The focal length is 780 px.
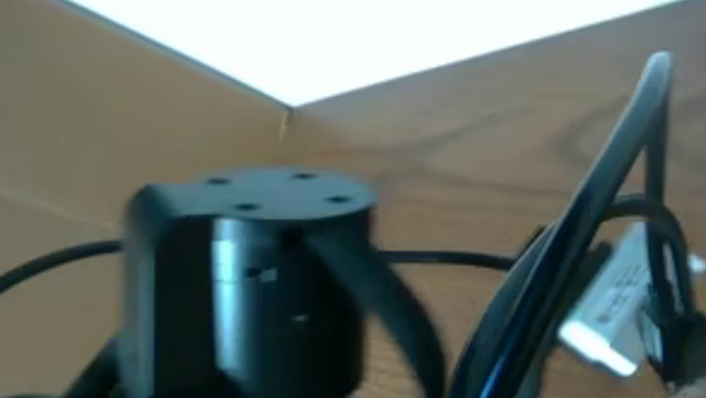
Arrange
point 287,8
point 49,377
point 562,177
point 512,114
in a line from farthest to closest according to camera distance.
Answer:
point 49,377, point 287,8, point 512,114, point 562,177

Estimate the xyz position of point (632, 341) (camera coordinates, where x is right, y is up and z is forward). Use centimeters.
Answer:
(8.2, -4.1, 22.0)

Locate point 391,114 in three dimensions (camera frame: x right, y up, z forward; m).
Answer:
(0.042, 0.086, 0.818)

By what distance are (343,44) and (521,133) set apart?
25.8cm

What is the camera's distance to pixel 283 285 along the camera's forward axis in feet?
0.69

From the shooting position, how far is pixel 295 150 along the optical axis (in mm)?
985

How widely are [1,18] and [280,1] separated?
1.023 feet

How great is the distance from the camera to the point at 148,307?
0.673ft

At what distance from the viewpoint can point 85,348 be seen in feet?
2.94

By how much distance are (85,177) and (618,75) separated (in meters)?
0.61

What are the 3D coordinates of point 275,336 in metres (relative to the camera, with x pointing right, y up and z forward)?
(-0.020, -0.037, 0.210)

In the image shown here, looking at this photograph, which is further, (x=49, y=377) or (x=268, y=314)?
(x=49, y=377)

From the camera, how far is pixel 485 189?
0.64 metres

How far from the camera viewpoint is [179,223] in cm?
20.5

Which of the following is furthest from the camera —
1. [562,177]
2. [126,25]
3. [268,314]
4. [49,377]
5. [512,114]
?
[126,25]

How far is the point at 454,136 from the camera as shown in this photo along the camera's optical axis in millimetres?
708

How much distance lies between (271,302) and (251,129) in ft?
2.68

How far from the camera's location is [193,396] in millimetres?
210

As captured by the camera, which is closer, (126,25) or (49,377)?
(49,377)

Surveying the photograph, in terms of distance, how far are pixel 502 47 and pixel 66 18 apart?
494 mm

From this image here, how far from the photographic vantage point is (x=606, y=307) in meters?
0.22

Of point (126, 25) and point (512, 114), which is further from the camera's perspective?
point (126, 25)

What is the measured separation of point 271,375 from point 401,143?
1.898 feet
